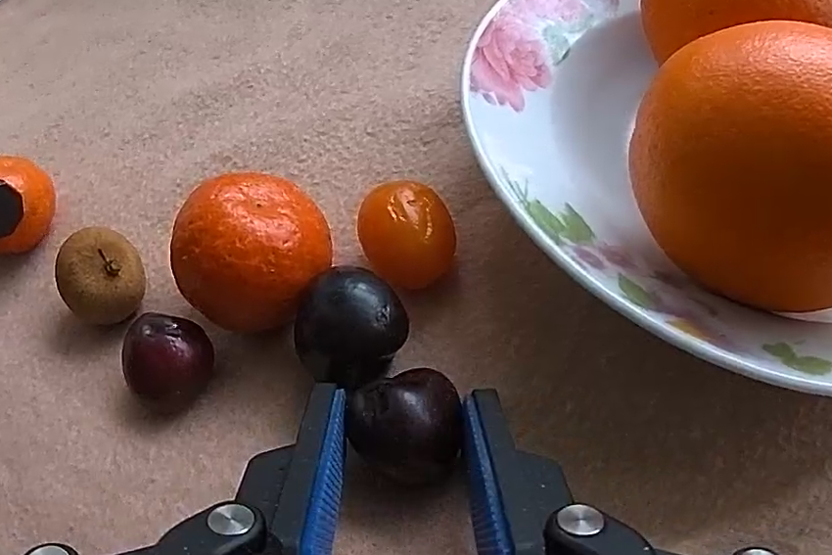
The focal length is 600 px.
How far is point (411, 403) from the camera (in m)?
0.114
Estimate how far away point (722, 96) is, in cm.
9.8
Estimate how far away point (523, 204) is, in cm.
12.3
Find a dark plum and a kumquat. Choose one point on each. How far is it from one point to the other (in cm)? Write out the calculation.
Dark plum: pixel (351, 326), depth: about 12.5 cm
Kumquat: pixel (405, 235), depth: about 14.2 cm
Gap across the image: about 2.3 cm
Depth gap = 14.2 - 12.5 = 1.7 cm
Straight-line distance = sqrt(gap across the image^2 + depth gap^2) = sqrt(2.3^2 + 1.7^2) = 2.9 cm
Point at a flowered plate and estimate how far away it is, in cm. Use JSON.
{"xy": [550, 96], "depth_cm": 16.4}
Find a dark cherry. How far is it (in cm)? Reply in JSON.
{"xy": [405, 426], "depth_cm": 11.2}
